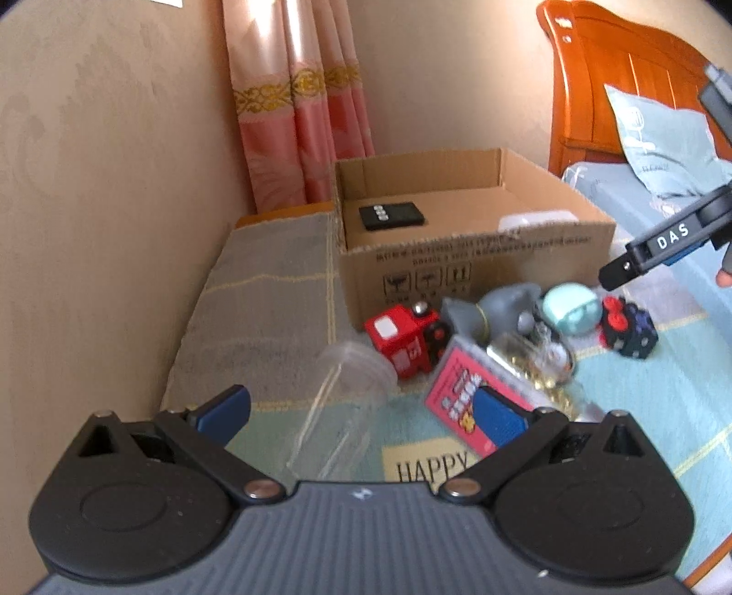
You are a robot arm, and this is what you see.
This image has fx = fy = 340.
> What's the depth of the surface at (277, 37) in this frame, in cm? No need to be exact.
From the viewpoint of this photo, the surface at (277, 37) is 39 cm away.
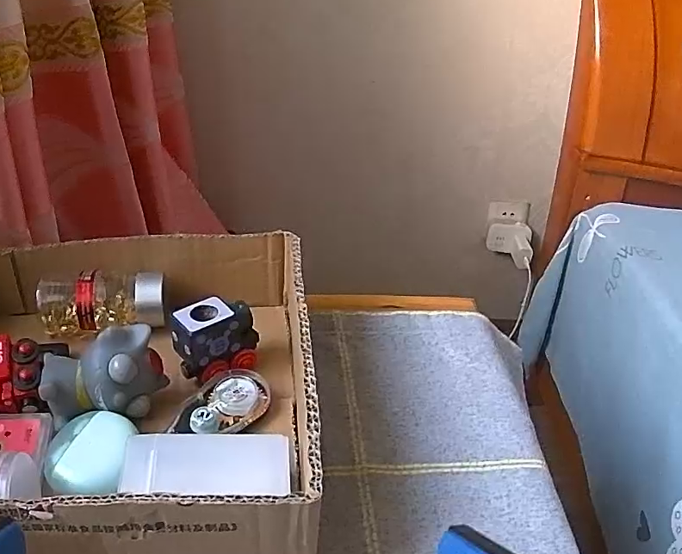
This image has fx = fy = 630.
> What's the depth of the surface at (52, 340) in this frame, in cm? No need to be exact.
From the viewpoint of this photo, the surface at (52, 340) is 43 cm away.
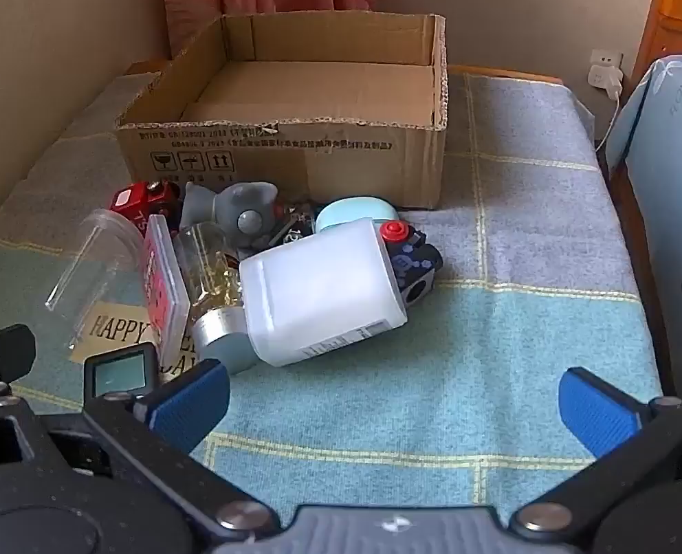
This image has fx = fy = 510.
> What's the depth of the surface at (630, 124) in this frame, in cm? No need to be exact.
From the viewpoint of this photo, the surface at (630, 124) is 99 cm away.
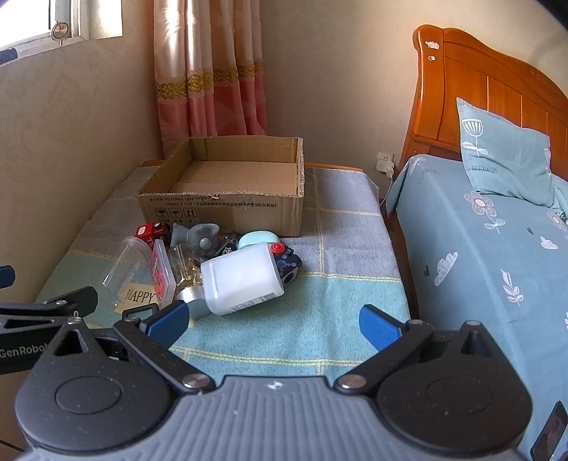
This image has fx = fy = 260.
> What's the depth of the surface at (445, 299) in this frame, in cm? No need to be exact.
From the viewpoint of this photo, the surface at (445, 299) is 64 cm away.
